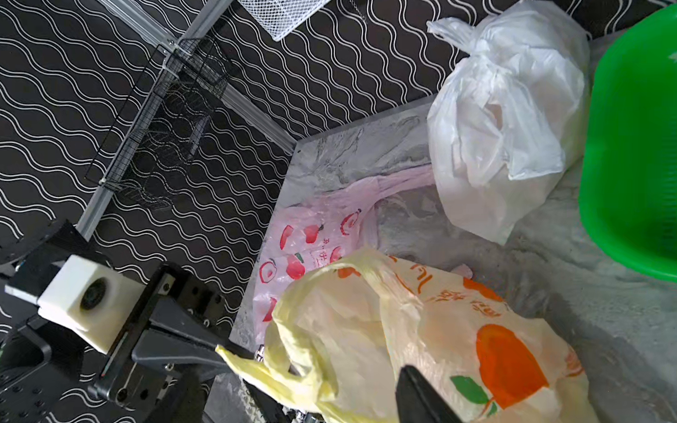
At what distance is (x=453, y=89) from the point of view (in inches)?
14.63

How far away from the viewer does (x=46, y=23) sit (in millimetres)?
542

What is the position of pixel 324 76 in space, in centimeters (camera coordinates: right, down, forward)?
(-3.8, -29.7, 71.6)

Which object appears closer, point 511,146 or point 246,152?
point 511,146

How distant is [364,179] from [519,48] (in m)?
0.338

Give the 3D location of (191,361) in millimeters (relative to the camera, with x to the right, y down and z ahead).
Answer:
(-102, 97, 198)

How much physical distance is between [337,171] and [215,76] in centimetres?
40.9

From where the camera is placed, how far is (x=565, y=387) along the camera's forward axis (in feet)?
0.915

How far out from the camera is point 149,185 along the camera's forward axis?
67.3 centimetres

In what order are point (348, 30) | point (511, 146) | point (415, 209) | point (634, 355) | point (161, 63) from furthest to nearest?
point (161, 63), point (348, 30), point (415, 209), point (634, 355), point (511, 146)

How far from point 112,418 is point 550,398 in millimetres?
789

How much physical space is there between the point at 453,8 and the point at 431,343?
515 mm

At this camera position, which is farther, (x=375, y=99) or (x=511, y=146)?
(x=375, y=99)

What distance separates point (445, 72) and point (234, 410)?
782 millimetres

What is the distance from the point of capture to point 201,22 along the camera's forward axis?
62.6 cm

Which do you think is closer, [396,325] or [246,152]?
[396,325]

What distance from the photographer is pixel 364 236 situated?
59.8 centimetres

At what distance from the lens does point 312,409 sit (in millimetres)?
188

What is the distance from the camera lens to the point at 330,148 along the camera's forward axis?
2.687 feet

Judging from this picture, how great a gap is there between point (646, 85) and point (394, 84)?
1.309ft

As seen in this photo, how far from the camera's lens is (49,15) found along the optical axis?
1.790 ft

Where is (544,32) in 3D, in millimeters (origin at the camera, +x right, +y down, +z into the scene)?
(227, -187, 372)

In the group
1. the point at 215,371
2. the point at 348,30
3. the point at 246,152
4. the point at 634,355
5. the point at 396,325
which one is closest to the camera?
the point at 215,371
